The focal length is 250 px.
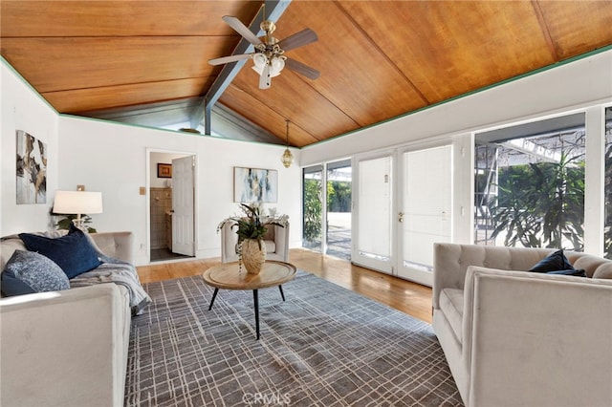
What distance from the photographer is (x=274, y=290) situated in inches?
123

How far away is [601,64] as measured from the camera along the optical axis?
6.71 ft

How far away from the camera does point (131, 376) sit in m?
1.60

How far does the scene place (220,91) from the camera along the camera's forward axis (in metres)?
4.18

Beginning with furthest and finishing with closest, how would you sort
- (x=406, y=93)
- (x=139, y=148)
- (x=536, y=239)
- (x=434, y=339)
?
(x=139, y=148) > (x=406, y=93) > (x=536, y=239) > (x=434, y=339)

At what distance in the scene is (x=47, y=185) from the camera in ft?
10.8

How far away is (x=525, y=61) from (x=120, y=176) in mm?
5534

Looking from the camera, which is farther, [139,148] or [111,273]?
[139,148]

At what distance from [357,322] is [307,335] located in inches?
20.5

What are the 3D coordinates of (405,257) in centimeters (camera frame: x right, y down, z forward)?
(148, 80, 369)

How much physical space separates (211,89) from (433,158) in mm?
3792

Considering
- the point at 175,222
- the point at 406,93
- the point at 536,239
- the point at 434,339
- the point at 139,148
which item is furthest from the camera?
the point at 175,222

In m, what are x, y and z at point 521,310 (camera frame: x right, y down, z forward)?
(0.96, 0.48, 1.11)

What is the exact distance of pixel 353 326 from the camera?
7.41 ft

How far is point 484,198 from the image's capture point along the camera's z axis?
9.59 feet

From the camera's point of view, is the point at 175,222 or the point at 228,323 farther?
the point at 175,222

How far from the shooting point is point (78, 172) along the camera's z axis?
3859 mm

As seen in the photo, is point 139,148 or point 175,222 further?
point 175,222

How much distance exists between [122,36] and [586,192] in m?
4.49

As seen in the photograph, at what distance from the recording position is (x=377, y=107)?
370 centimetres

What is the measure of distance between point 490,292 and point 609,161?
2.08 meters

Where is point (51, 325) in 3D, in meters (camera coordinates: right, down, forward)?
(-1.01, 0.48, 0.99)

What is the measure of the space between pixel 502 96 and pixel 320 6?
6.89 feet
